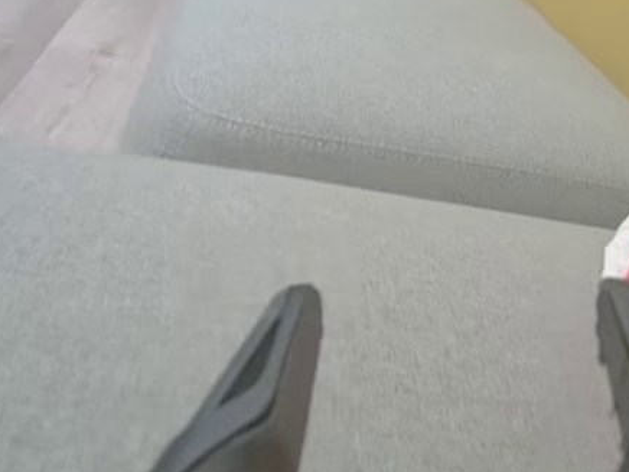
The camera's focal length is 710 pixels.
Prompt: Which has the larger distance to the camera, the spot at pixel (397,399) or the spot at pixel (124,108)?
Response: spot at pixel (124,108)

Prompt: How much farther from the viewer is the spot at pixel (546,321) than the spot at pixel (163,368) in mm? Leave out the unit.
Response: 59

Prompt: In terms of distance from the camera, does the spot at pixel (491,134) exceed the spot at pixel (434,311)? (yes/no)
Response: yes

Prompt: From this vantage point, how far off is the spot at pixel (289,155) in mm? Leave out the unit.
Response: 569

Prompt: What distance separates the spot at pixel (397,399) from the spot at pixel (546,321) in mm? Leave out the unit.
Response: 100

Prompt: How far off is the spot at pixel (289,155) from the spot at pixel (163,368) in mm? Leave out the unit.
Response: 326

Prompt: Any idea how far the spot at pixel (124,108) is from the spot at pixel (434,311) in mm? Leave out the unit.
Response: 1088

